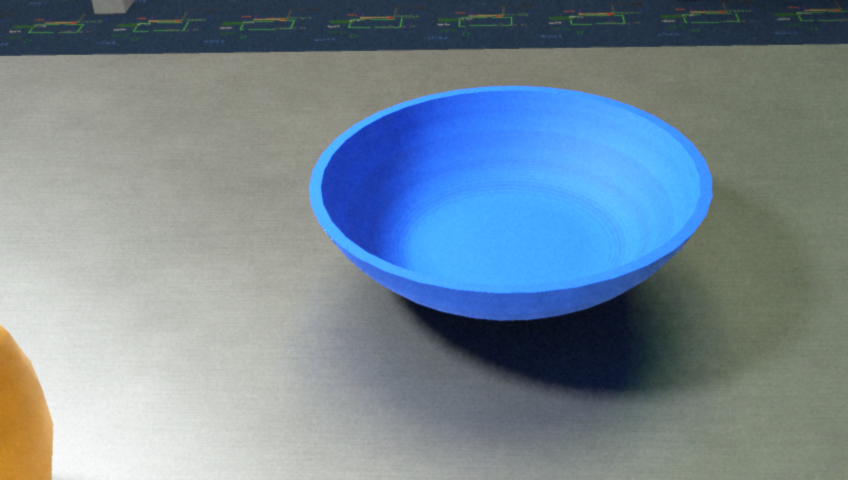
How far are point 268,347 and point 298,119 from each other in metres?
0.122

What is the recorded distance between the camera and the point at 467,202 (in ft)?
1.027

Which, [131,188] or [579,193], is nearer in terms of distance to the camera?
[579,193]

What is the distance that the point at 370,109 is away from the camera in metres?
0.374

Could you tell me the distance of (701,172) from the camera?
0.910ft

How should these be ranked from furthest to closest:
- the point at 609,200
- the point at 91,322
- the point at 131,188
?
the point at 131,188 > the point at 609,200 > the point at 91,322

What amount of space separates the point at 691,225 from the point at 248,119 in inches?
6.79

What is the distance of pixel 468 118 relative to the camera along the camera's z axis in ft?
1.056

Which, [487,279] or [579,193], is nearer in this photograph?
[487,279]

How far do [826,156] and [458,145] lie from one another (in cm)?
11.4

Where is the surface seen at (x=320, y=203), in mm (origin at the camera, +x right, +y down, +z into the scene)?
(-26, -9, 273)

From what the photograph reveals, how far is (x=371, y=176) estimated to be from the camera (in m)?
0.305

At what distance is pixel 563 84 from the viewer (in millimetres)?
383

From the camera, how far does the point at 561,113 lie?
31.8 centimetres

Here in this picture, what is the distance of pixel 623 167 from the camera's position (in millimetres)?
306

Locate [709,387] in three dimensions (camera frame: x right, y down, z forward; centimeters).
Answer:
(6.6, 3.4, 25.0)

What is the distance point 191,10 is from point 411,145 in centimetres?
191.8

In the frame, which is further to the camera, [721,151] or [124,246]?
[721,151]

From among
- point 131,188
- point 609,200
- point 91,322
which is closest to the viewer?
point 91,322

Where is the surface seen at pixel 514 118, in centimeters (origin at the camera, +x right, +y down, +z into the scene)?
(2.7, -3.6, 32.2)

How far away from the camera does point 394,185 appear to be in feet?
1.014

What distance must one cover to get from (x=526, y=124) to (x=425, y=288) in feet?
0.308
